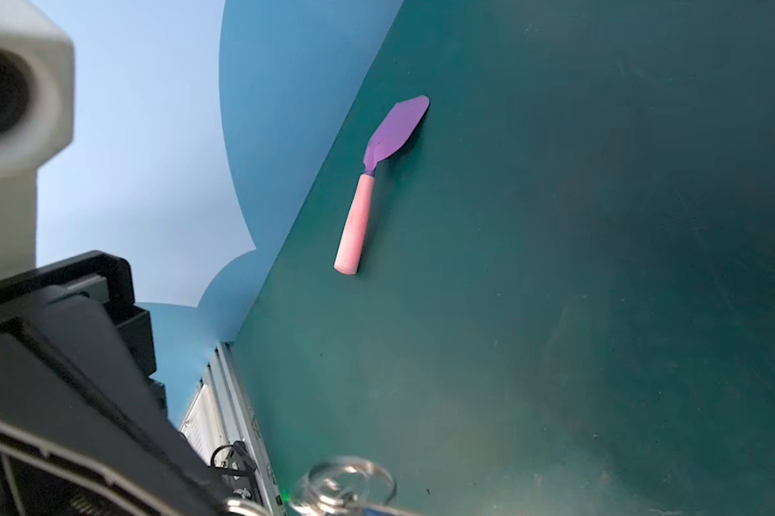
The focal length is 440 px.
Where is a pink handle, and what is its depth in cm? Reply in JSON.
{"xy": [355, 223], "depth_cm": 47.5}
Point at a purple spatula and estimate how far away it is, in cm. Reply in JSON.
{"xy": [390, 137], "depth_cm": 49.0}
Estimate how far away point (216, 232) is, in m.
0.67
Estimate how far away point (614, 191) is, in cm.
28.2
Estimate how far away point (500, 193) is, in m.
0.36
